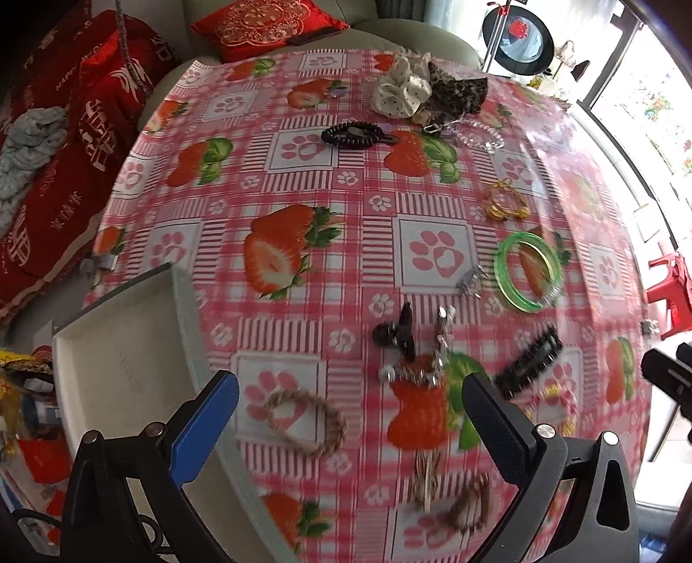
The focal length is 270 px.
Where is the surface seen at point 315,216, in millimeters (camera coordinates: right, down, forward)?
(-29, -69, 224)

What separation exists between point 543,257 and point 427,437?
20.4 centimetres

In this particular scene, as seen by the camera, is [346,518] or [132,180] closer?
[346,518]

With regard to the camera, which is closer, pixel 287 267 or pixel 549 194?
pixel 287 267

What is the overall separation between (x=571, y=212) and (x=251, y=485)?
43.6 centimetres

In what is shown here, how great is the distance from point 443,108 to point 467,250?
0.204 m

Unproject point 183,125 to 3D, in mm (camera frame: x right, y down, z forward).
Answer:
(-243, -250, 275)

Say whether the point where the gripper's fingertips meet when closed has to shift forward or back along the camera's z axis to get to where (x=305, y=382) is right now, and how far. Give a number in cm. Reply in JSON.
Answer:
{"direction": "forward", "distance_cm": 5.7}

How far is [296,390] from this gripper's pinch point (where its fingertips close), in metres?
0.072

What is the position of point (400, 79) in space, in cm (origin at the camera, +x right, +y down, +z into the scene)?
(6.3, -26.4, 24.3)

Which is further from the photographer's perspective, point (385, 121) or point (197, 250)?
point (385, 121)

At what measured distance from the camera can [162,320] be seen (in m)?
0.192

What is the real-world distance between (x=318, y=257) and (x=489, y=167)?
22.0cm

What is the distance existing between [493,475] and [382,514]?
98 millimetres

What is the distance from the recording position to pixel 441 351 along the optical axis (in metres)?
0.190

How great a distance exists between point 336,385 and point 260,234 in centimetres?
14.1

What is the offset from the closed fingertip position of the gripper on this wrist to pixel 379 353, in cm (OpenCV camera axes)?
(2.2, 0.8, 6.3)

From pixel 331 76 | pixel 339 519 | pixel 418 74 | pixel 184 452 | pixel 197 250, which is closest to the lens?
pixel 184 452

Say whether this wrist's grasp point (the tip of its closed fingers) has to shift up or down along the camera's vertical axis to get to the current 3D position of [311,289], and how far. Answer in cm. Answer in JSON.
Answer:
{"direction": "up", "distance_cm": 4.0}

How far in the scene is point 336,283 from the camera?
20.8 centimetres

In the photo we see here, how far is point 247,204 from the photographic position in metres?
0.229

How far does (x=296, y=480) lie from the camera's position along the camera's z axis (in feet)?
0.542

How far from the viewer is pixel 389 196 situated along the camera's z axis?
231 mm

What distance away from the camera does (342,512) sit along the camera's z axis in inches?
6.22

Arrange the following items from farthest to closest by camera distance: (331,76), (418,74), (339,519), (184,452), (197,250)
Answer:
(331,76), (418,74), (197,250), (339,519), (184,452)

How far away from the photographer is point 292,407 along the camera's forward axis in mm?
182

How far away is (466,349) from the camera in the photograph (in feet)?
0.636
